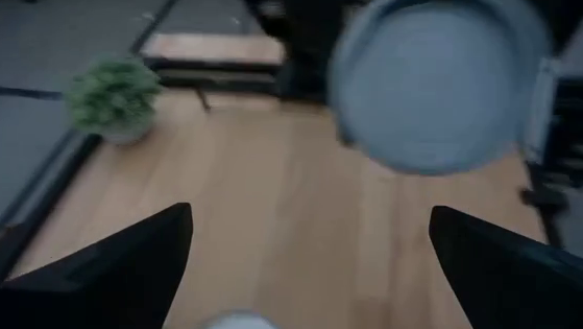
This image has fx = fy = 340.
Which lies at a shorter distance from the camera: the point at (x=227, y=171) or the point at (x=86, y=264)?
I'd say the point at (x=86, y=264).
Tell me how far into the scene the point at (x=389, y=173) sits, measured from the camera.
The point at (x=389, y=173) sits about 52.7 cm away.
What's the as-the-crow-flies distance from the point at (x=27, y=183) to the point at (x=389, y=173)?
Around 187.0 cm.
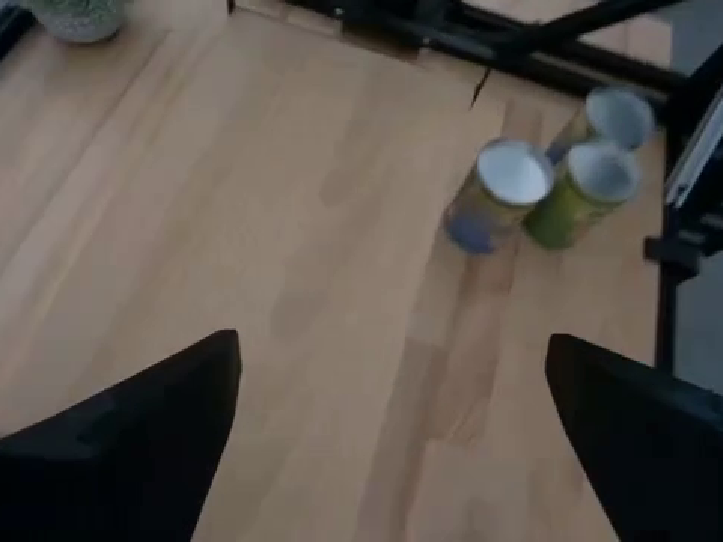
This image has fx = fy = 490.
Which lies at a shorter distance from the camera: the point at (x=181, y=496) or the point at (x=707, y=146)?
I'd say the point at (x=181, y=496).
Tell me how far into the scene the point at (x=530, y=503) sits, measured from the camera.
The point at (x=530, y=503) sits about 40.3 cm away.
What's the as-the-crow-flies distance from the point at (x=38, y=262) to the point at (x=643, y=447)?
Around 48.2 cm.
